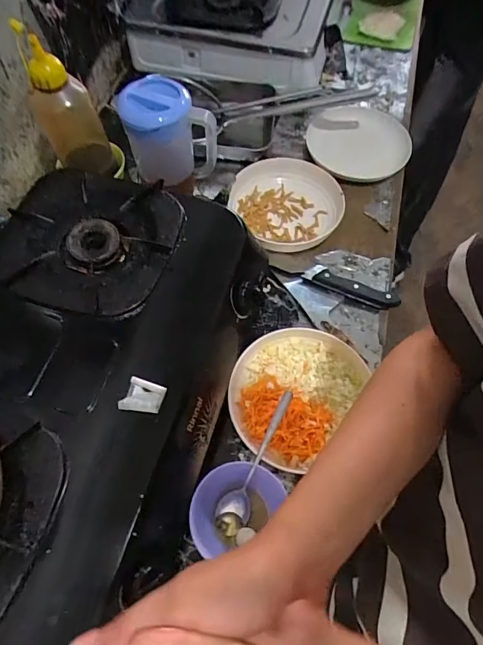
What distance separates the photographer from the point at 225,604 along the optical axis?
0.690 feet

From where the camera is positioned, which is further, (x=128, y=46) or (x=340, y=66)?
(x=340, y=66)

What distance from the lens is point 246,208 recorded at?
0.734 meters

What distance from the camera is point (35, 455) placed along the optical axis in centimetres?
42.9

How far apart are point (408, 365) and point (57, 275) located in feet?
1.445

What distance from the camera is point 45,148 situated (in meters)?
0.708

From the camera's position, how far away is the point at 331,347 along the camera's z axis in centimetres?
59.2

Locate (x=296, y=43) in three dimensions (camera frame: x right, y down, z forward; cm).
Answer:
(12.5, -63.3, 95.5)

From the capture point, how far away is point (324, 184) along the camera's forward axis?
0.718m

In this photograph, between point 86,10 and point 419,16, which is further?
point 419,16

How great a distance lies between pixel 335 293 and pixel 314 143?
0.375 m

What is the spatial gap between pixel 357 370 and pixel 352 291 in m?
0.137

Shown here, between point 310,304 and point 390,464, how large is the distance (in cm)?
37.8

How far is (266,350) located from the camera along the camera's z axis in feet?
1.940

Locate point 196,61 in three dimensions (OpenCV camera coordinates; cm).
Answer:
(-9.3, -53.9, 86.9)

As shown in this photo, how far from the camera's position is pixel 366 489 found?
0.278 meters

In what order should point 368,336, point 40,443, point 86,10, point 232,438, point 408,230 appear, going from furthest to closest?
1. point 408,230
2. point 86,10
3. point 368,336
4. point 232,438
5. point 40,443

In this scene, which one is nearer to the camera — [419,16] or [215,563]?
[215,563]

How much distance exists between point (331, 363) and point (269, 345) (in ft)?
0.291

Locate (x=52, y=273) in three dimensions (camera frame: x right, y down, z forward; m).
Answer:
(-0.246, -0.064, 0.547)

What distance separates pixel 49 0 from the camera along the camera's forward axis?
667 millimetres

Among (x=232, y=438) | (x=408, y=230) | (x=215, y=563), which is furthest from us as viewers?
(x=408, y=230)

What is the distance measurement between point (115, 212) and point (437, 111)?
1.085 meters
